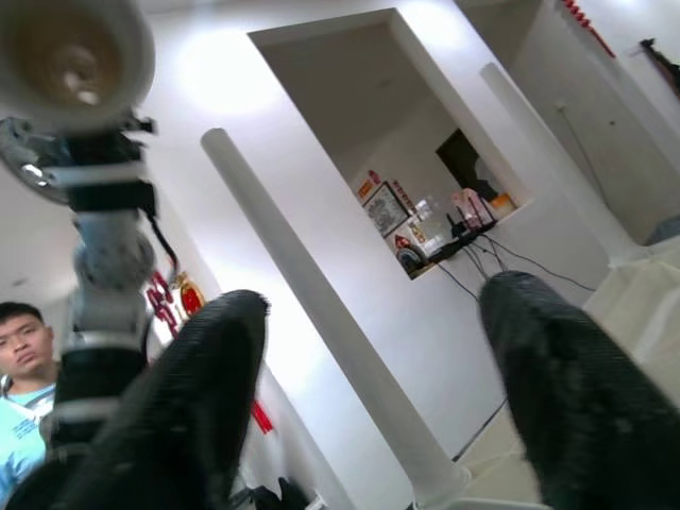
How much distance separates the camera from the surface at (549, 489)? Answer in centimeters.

About 7.2 centimeters.

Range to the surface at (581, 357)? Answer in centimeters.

About 6.7 centimeters.

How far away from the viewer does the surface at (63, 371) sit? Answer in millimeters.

About 318 millimeters.

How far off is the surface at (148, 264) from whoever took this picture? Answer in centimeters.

About 33.9 centimeters.

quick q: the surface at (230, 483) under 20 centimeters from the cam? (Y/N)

Y.

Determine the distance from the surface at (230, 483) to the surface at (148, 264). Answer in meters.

About 0.296 meters.

